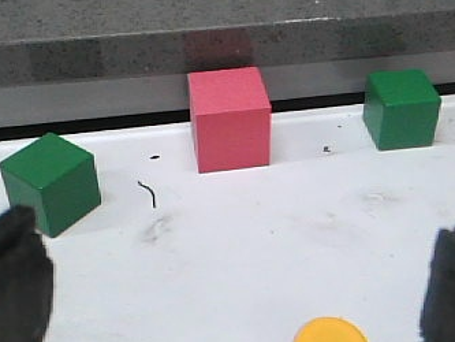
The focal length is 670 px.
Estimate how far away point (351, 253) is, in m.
0.485
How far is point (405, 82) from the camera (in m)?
0.573
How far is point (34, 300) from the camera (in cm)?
10.4
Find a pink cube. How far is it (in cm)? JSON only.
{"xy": [230, 106], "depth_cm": 52.6}
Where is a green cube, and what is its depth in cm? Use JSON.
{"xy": [51, 179], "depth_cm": 47.2}
